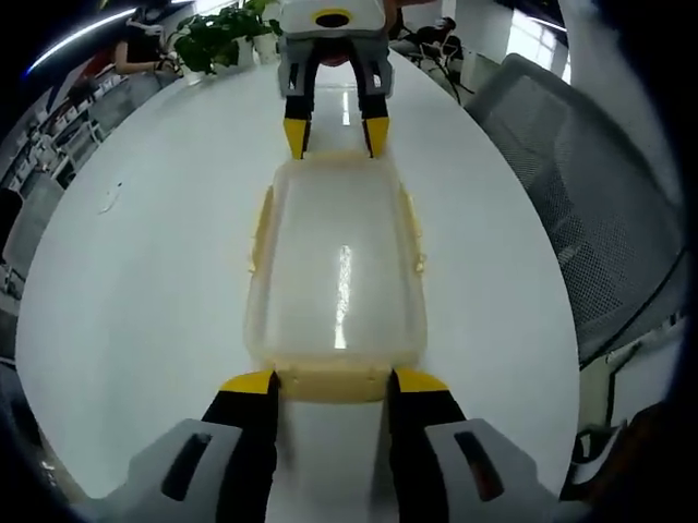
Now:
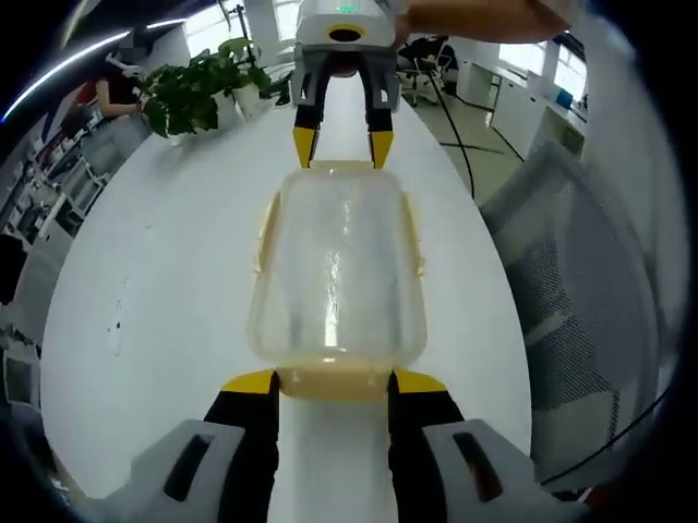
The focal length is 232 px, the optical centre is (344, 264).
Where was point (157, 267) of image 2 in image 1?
[171, 140]
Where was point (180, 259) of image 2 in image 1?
[196, 129]
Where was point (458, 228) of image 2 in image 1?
[442, 110]
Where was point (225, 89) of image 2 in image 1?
[247, 36]
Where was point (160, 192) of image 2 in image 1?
[179, 108]
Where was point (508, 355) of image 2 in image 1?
[504, 183]
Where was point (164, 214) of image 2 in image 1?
[182, 116]
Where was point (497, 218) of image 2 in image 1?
[478, 112]
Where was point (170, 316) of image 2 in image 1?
[176, 160]
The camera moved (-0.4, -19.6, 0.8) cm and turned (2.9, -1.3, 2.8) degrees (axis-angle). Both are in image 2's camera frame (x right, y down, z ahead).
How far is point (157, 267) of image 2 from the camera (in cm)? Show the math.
Match in image 1: (171, 140)
Lens distortion: too large to triangulate
Estimated depth ~ 29.0 cm
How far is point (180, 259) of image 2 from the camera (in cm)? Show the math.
Match in image 1: (196, 129)
Lens distortion: too large to triangulate
Estimated depth ~ 29.4 cm
